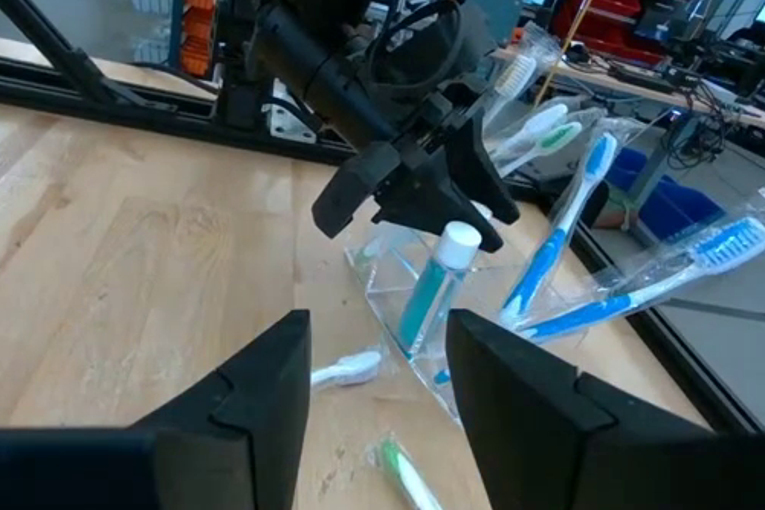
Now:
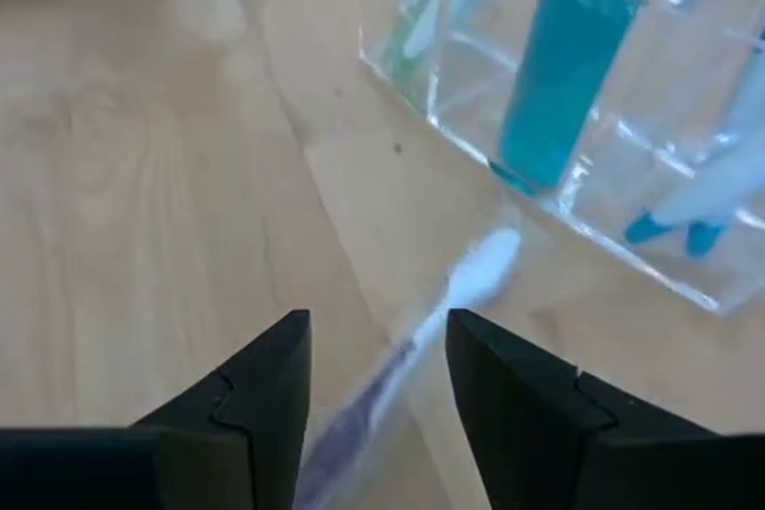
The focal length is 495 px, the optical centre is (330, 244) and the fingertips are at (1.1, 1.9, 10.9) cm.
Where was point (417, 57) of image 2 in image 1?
[370, 256]
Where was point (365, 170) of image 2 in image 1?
[322, 304]
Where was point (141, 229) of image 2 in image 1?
[197, 287]
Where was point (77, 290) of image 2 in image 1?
[154, 301]
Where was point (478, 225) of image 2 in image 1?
[365, 348]
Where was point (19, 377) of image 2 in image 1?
[113, 329]
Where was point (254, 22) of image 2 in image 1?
[295, 209]
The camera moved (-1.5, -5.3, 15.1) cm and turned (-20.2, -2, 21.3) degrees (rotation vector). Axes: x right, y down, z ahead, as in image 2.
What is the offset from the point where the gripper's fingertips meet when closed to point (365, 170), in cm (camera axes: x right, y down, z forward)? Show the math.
In image 1: (322, 304)
Lens distortion: small
With the camera's turn undone = (322, 304) rotated by (20.2, 2, -21.3) degrees = (329, 127)
Disparity in y = 127 − 170 = -43 px
Pixels from centre = 127 − 244 = -117 px
Depth = (focal length × move down − pixels from centre × move ahead) / disparity = (495 × (-5.3) − (-117) × 15.1) / (-43) = (-2623.5 − (-1766.7)) / (-43) = -856.8 / (-43) = 19.9 cm
Right of the camera = (x − centre x) × depth / focal length = (365 − 330) × 19.9 / 495 = 1.4 cm
Down from the camera = (y − centre y) × depth / focal length = (170 − 244) × 19.9 / 495 = -3.0 cm
Offset = (right, down, depth) − fingertips = (1.4, -3.0, 19.9) − (1.1, 1.9, 10.9) = (0.3, -4.9, 9.0) cm
Would the fingertips close on that exact spot? no
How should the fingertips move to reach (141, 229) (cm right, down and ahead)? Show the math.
In image 1: (197, 287)
Lens distortion: small
With the camera's turn undone = (197, 287) rotated by (20.2, 2, -21.3) degrees = (206, 157)
Disparity in y = 157 − 229 = -72 px
Pixels from centre = 157 − 244 = -87 px
Depth = (focal length × move down − pixels from centre × move ahead) / disparity = (495 × (-5.3) − (-87) × 15.1) / (-72) = (-2623.5 − (-1313.7)) / (-72) = -1309.8 / (-72) = 18.2 cm
Right of the camera = (x − centre x) × depth / focal length = (141 − 330) × 18.2 / 495 = -6.9 cm
Down from the camera = (y − centre y) × depth / focal length = (229 − 244) × 18.2 / 495 = -0.6 cm
Offset = (right, down, depth) − fingertips = (-6.9, -0.6, 18.2) − (1.1, 1.9, 10.9) = (-8.0, -2.5, 7.3) cm
Would the fingertips close on that exact spot? no
